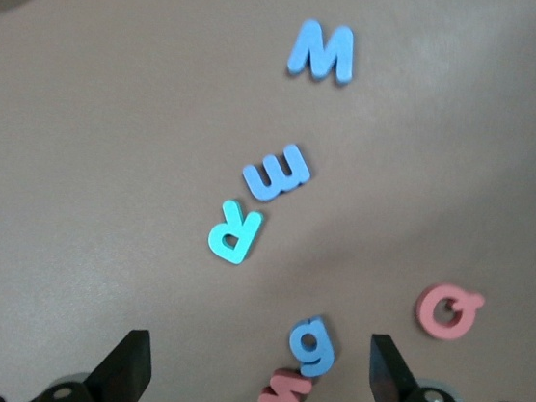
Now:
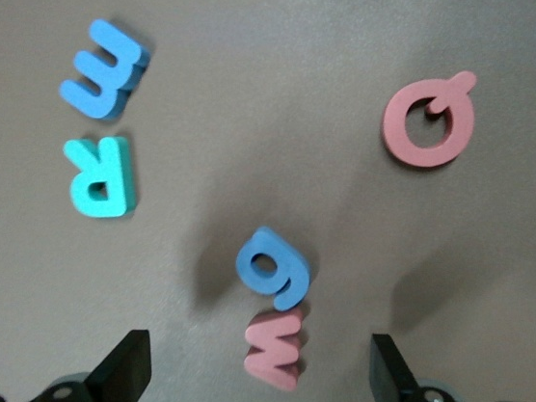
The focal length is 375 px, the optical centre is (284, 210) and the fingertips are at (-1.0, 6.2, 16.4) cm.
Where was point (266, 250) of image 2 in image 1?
[315, 334]
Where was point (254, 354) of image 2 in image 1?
[269, 394]
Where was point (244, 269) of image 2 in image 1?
[296, 338]
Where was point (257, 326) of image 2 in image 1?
[282, 378]
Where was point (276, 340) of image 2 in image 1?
[289, 392]
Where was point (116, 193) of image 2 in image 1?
[240, 248]
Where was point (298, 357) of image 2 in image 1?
out of view
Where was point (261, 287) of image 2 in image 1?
[299, 355]
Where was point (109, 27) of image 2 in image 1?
[297, 151]
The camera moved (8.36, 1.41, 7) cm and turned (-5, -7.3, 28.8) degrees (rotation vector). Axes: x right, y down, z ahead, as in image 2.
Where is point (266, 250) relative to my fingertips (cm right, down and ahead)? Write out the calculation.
In image 1: (315, 334)
Lens distortion: small
Corrected for the turn = (315, 334) rotated by (5, 7.3, -28.8) degrees = (409, 261)
Disparity in x = 409 − 266 = 143 px
Pixels from centre = 409 − 284 = 125 px
Depth = (focal length × move right − pixels from centre × move ahead) ÷ disparity = (375 × 8.36 − 125 × 7) ÷ 143 = (3135 − 875) ÷ 143 = 2260 ÷ 143 = 15.8 cm
Right of the camera = (x − centre x) × depth ÷ focal length = (266 − 284) × 15.8 ÷ 375 = -0.8 cm
Down from the camera = (y − centre y) × depth ÷ focal length = (250 − 210) × 15.8 ÷ 375 = 1.7 cm
Offset = (right, down, depth) − fingertips = (-0.8, 1.7, 15.8) − (-1.0, 6.2, 16.4) = (0.2, -4.5, -0.6) cm
Would closing now pinch that exact spot? no
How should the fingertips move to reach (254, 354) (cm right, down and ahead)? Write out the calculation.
In image 1: (269, 394)
Lens distortion: small
Corrected for the turn = (269, 394) rotated by (5, 7.3, -28.8) degrees = (396, 332)
Disparity in x = 396 − 254 = 142 px
Pixels from centre = 396 − 284 = 112 px
Depth = (focal length × move right − pixels from centre × move ahead) ÷ disparity = (375 × 8.36 − 112 × 7) ÷ 142 = (3135 − 784) ÷ 142 = 2351 ÷ 142 = 16.6 cm
Right of the camera = (x − centre x) × depth ÷ focal length = (254 − 284) × 16.6 ÷ 375 = -1.3 cm
Down from the camera = (y − centre y) × depth ÷ focal length = (354 − 210) × 16.6 ÷ 375 = 6.4 cm
Offset = (right, down, depth) − fingertips = (-1.3, 6.4, 16.6) − (-1.0, 6.2, 16.4) = (-0.3, 0.2, 0.2) cm
Would closing now pinch that exact spot? yes
